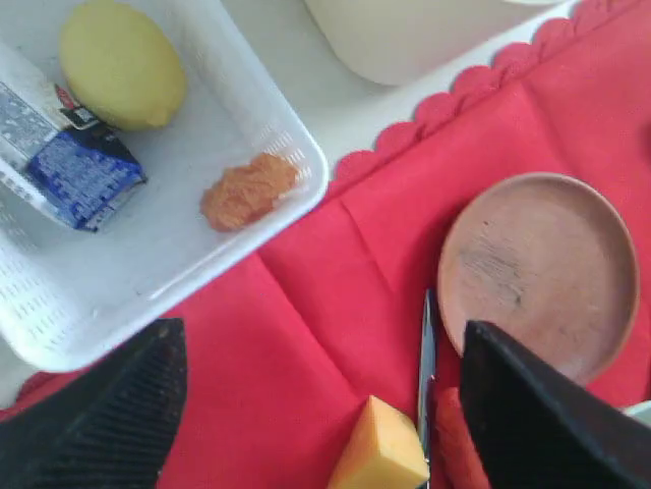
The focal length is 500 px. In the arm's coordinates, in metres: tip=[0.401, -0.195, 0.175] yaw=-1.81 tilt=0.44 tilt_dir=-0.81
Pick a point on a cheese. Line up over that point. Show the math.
Cheese: at (382, 455)
Where the gripper would land: (250, 280)
Error right in the image ~ 0.067 m
Error up in the image ~ -0.092 m
Image right, in the arm's axes = (cos(yaw), sin(yaw)) = (cos(-1.81), sin(-1.81)) = (-0.237, -0.972)
Image up, in the arm's axes = (-sin(yaw), cos(yaw)) = (0.972, -0.237)
Move = error right * image right + error up * image up = 0.067 * (-0.237, -0.972) + (-0.092) * (0.972, -0.237) = (-0.105, -0.043) m
New position = tip + move = (0.401, -0.195) + (-0.105, -0.043) = (0.296, -0.238) m
Distance to move = sqrt((-0.105)**2 + (-0.043)**2) = 0.113 m
Lined up already (within 0.02 m)? 0.113 >= 0.02, so no
